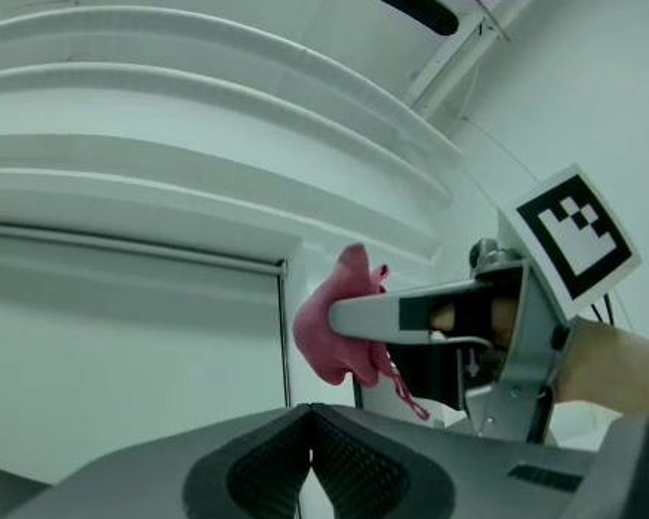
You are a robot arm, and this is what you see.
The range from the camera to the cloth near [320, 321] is 16.5 cm.
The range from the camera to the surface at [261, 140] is 98.7 cm.
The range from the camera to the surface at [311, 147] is 118.9 cm.
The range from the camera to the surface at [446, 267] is 135.2 cm.
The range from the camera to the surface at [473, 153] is 138.1 cm.
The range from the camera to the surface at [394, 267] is 115.7 cm.
